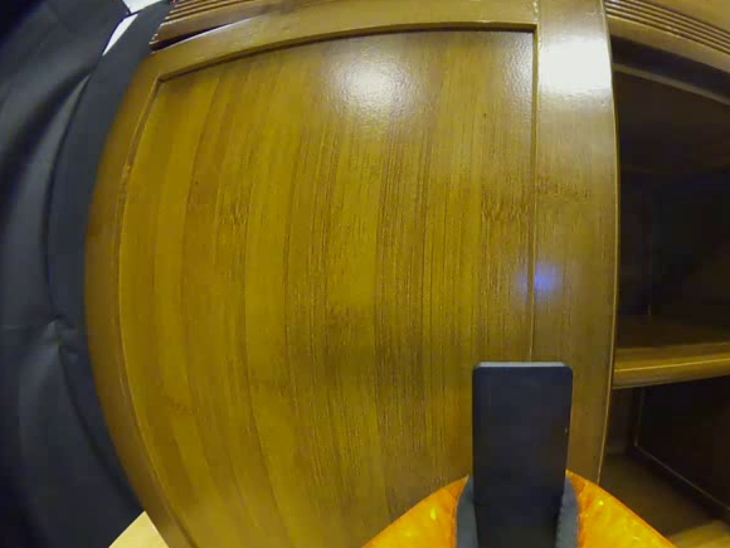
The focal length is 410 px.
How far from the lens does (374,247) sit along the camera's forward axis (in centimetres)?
17.9

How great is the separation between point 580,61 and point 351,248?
5.99 inches

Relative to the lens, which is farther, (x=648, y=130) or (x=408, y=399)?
(x=648, y=130)

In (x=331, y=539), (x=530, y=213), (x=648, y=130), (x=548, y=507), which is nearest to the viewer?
(x=548, y=507)

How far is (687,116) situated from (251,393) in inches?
14.53

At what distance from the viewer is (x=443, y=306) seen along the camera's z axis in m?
0.172

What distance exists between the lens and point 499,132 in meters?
0.166

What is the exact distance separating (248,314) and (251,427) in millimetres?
66

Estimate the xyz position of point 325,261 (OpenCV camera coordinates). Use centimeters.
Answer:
(-1.8, -0.6, 18.3)

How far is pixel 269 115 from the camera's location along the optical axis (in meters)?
0.193

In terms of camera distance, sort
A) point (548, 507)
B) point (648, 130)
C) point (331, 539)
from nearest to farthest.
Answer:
point (548, 507), point (331, 539), point (648, 130)

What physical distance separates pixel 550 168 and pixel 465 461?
159 millimetres

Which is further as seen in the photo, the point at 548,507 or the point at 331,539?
the point at 331,539

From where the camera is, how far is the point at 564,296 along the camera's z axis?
0.157 meters

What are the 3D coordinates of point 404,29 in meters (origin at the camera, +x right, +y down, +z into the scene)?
(0.007, -0.142, 0.174)

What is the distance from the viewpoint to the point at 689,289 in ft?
1.238

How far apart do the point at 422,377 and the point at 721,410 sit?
41.8 cm

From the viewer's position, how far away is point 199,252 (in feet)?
0.651

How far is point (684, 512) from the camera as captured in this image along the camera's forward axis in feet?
0.995

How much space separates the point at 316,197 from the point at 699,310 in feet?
1.497

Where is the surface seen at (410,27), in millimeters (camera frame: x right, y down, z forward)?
(10, -143, 172)

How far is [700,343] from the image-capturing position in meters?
0.236
